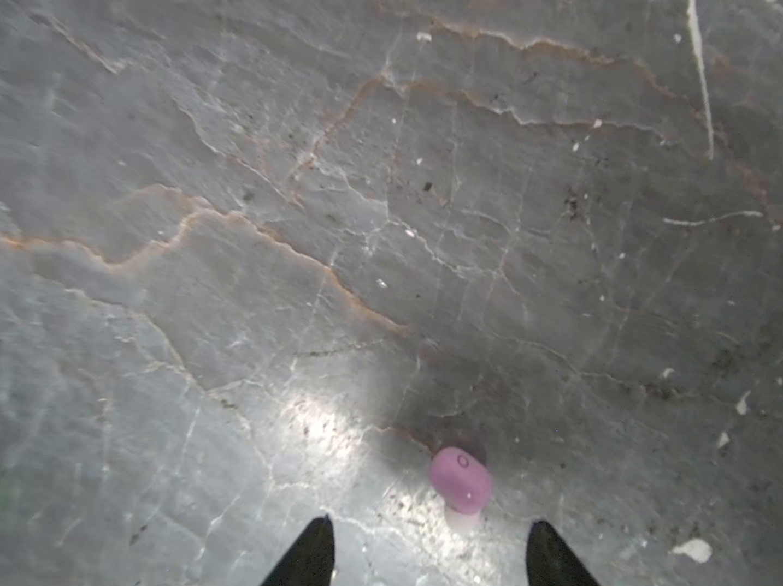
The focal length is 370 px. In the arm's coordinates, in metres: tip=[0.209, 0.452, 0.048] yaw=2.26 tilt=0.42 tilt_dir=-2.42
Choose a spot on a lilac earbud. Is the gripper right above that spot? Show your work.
Lilac earbud: at (459, 482)
Where the gripper would land: (438, 492)
Offset right in the picture: about 0.007 m
Offset up in the picture: about 0.003 m
Picture right, in the arm's axes = (cos(yaw), sin(yaw)) = (cos(2.26), sin(2.26)) = (-0.636, 0.772)
Picture up, in the arm's axes = (-sin(yaw), cos(yaw)) = (-0.772, -0.636)
Move = offset right * picture right + offset up * picture up = 0.007 * (-0.636, 0.772) + 0.003 * (-0.772, -0.636) = (-0.007, 0.003) m
New position = tip + move = (0.209, 0.452) + (-0.007, 0.003) = (0.202, 0.455) m
Distance to move = sqrt((-0.007)^2 + 0.003^2) = 0.008 m
Lined up (within 0.02 m)? 0.008 < 0.02, so yes
